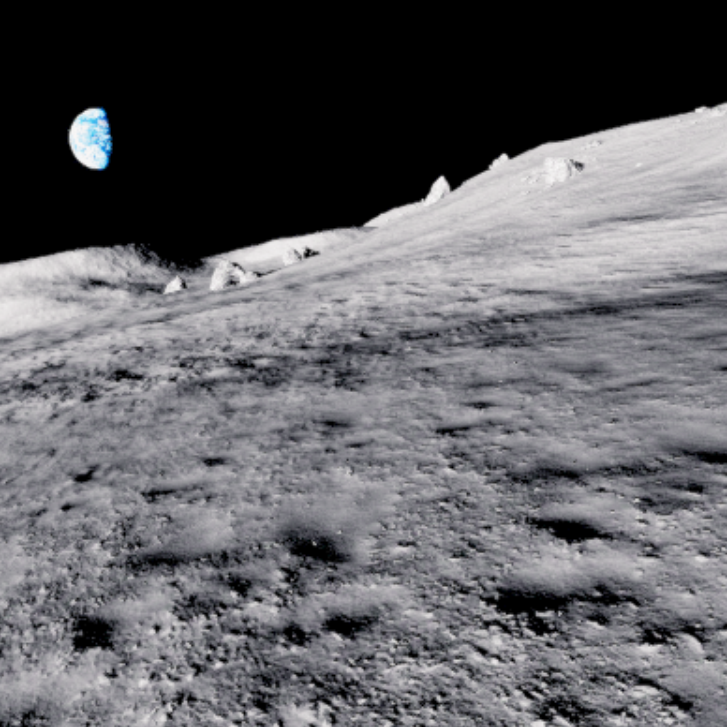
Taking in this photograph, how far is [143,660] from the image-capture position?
466 cm

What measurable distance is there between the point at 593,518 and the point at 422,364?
787cm

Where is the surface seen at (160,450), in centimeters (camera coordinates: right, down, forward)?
(-346, 151, 1063)

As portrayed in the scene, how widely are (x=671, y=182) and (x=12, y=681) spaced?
41162 millimetres

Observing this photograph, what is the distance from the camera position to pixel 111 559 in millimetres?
6628

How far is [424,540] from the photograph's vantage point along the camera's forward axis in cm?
540

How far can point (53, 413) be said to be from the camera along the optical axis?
17066mm

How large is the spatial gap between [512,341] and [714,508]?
8.46 m

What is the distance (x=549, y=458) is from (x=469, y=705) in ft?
11.7

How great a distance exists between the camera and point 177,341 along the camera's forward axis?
28.7 metres

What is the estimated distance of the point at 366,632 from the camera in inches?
170

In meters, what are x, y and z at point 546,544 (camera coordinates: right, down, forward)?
(1.53, 1.50, 4.86)

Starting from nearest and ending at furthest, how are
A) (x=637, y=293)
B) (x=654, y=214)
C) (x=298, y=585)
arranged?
(x=298, y=585) < (x=637, y=293) < (x=654, y=214)

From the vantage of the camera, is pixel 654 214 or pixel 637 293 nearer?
pixel 637 293

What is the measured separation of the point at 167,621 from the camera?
16.8 feet

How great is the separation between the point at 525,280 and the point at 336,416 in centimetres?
1420

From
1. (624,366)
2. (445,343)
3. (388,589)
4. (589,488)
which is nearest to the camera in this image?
(388,589)

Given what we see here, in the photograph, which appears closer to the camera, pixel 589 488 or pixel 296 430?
pixel 589 488

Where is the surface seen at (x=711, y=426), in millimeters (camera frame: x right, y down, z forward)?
(3860, 696, 6350)

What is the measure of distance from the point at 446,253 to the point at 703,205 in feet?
47.5

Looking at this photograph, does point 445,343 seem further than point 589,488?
Yes

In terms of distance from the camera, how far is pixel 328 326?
22401 mm

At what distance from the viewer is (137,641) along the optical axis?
493 cm
